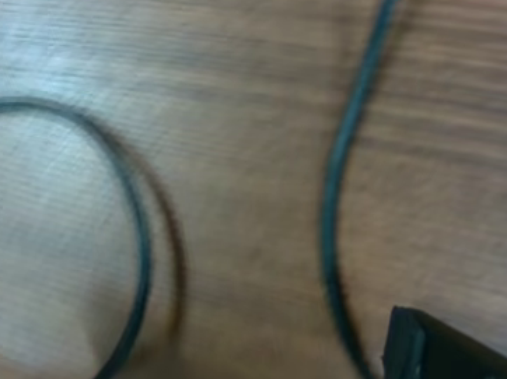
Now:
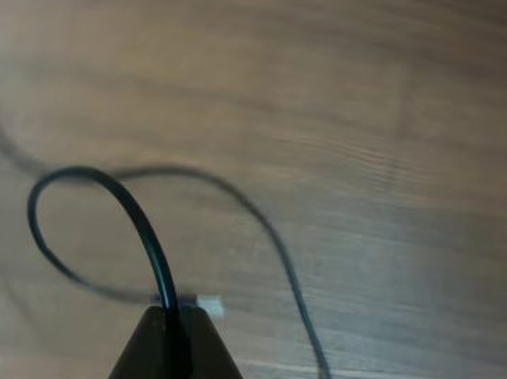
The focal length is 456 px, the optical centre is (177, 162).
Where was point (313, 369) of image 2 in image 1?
out of view
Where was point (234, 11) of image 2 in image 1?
out of view
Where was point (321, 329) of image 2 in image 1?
out of view
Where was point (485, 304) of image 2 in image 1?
out of view
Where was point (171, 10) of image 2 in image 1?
out of view
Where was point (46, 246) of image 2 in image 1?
out of view
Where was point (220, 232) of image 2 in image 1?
out of view
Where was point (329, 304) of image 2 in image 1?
out of view
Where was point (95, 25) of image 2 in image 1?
out of view
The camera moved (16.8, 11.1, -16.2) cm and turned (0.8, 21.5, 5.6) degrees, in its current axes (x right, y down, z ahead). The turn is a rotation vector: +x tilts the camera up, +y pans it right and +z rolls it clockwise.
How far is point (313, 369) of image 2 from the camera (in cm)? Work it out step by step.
Same point in image 1: out of view, so can't triangulate
Depth ≈ 30.7 cm
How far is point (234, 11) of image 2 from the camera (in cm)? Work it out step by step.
Same point in image 1: out of view, so can't triangulate
Depth ≈ 30.9 cm
